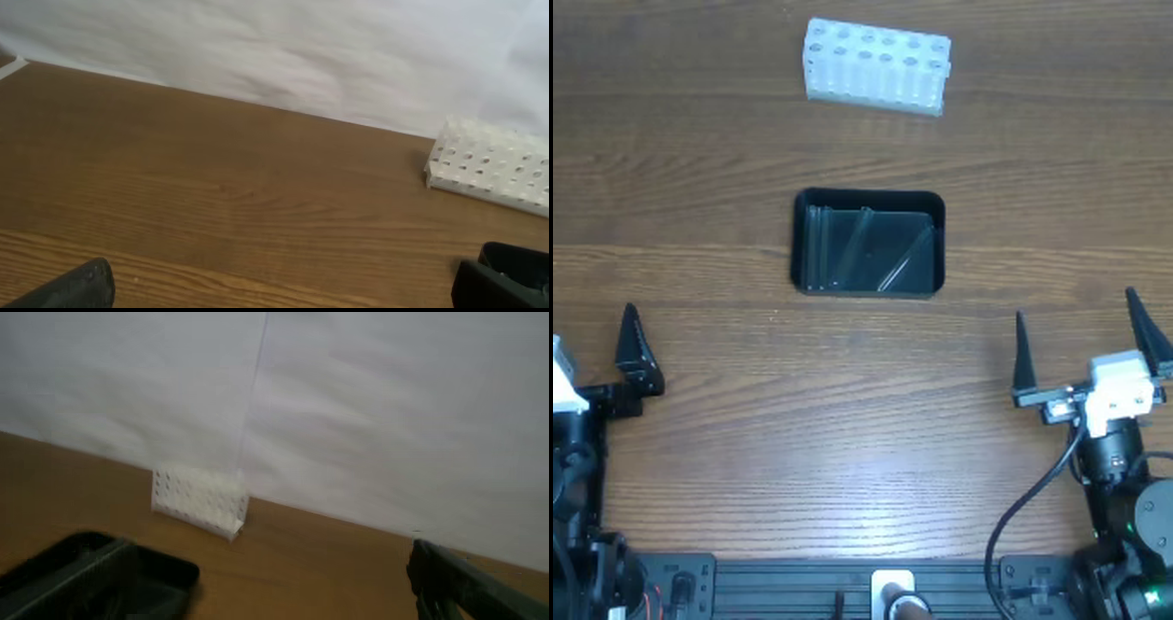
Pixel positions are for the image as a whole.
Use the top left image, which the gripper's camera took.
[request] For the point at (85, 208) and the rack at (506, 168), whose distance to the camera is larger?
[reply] The rack at (506, 168)
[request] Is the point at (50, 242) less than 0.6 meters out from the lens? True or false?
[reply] True
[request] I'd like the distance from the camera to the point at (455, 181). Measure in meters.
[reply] 0.47 meters
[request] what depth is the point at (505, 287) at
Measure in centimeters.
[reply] 8 centimeters
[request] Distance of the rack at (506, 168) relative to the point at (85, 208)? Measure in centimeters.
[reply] 50 centimeters
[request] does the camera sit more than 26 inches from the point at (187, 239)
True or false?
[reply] False
